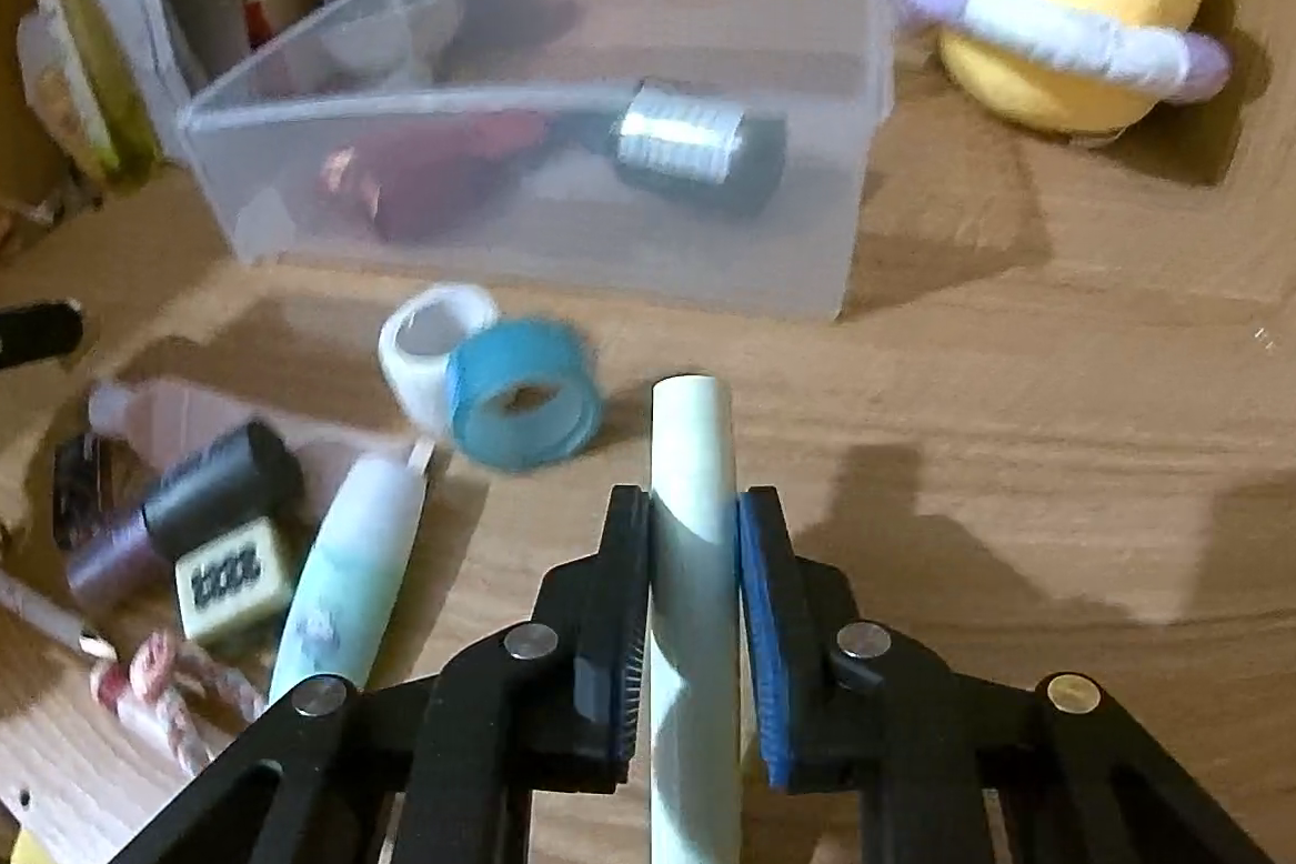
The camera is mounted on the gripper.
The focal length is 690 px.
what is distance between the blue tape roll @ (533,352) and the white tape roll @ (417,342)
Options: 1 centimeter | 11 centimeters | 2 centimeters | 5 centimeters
5 centimeters
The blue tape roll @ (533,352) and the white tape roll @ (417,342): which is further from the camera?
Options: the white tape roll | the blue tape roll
the white tape roll
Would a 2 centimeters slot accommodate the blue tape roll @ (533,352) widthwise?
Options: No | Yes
No
